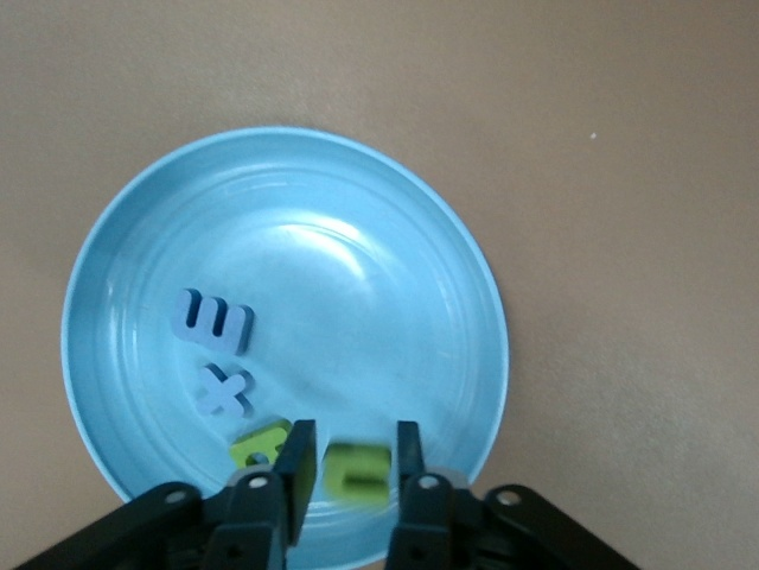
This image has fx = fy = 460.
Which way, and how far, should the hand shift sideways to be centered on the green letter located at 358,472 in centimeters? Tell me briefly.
Roughly 0.2 cm right.
